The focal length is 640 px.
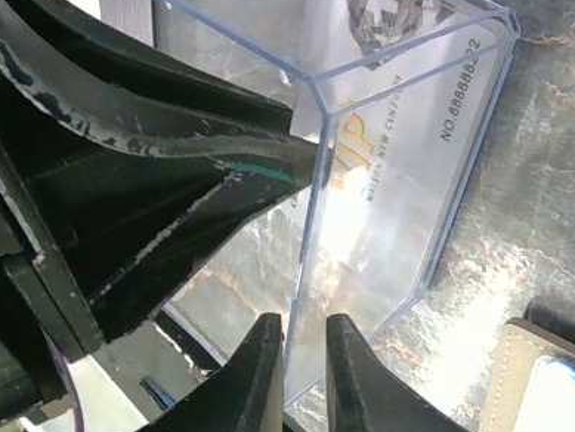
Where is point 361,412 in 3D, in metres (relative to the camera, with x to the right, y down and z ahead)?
(0.010, 0.027, 0.086)

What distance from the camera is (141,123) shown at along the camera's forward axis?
4.88 inches

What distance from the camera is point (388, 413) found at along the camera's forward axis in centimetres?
8.6

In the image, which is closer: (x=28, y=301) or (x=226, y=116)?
(x=28, y=301)

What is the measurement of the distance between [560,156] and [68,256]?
111mm

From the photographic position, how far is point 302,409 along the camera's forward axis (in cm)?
28.3

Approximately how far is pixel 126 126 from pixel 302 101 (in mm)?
88

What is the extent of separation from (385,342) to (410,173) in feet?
0.23

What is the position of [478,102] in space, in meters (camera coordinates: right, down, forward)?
(0.046, -0.027, 0.152)

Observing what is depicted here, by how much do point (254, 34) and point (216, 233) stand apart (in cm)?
7.1

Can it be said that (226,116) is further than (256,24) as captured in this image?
No

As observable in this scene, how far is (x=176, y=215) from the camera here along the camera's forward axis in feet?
0.51

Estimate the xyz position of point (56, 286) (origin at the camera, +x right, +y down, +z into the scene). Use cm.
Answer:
(-4.6, 1.4, 12.9)

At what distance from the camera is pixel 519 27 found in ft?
0.46

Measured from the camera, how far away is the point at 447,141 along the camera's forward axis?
0.16 metres

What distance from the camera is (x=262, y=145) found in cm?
15.8

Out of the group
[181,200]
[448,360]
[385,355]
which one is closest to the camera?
[181,200]

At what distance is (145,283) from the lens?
160mm

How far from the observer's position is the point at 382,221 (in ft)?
0.63

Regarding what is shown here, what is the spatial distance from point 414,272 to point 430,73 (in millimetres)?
62

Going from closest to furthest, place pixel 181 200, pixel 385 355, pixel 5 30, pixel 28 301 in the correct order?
pixel 5 30
pixel 28 301
pixel 181 200
pixel 385 355

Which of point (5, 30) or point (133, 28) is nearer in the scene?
point (5, 30)

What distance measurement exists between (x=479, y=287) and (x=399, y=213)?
0.03m
